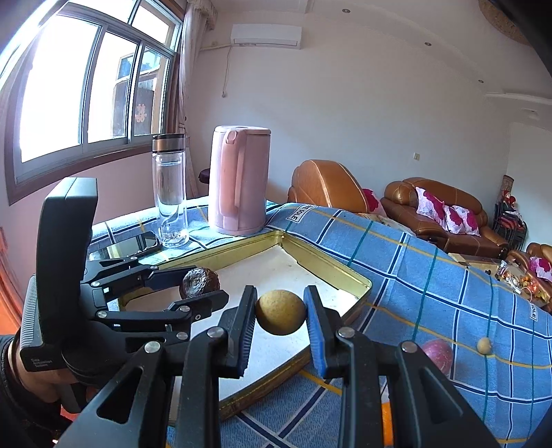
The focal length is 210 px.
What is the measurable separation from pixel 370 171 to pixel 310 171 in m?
1.284

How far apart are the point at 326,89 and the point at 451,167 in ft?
7.031

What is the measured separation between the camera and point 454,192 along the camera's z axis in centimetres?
216.4

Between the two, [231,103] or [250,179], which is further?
[231,103]

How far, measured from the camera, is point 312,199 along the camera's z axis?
4.857 feet

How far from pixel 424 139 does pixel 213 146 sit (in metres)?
2.950

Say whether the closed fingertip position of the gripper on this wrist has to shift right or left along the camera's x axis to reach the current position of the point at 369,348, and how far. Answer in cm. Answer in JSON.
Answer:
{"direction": "right", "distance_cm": 3.2}

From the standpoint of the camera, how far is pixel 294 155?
233.8cm

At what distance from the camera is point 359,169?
2.379 m

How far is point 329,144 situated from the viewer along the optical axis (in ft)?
7.443

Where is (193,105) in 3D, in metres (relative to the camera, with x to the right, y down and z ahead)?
(-1.014, -1.576, 2.039)

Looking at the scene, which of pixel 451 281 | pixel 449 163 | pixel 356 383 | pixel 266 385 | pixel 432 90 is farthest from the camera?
pixel 449 163

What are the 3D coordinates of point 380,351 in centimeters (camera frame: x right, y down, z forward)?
(3.9, 4.4, 6.6)

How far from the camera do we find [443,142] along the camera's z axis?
2.104 m

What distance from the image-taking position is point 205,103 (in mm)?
2037

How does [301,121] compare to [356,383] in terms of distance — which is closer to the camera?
[356,383]

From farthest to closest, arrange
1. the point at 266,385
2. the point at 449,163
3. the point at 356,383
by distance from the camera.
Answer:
1. the point at 449,163
2. the point at 266,385
3. the point at 356,383

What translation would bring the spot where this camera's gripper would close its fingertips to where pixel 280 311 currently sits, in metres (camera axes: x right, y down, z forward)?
(0.000, 0.000, -0.028)

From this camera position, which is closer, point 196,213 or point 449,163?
point 196,213

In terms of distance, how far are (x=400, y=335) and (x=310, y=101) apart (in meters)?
2.481

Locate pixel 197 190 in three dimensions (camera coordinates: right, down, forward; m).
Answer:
(-0.945, -0.553, 2.315)

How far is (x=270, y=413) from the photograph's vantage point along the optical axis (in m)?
0.146

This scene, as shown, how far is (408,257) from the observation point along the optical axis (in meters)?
0.347

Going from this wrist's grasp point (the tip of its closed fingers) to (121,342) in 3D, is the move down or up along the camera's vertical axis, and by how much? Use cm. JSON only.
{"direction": "down", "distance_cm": 2.2}

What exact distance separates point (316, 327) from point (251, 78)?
263.0cm

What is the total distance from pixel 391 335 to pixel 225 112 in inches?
101.17

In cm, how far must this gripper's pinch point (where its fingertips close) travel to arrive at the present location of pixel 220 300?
6.8
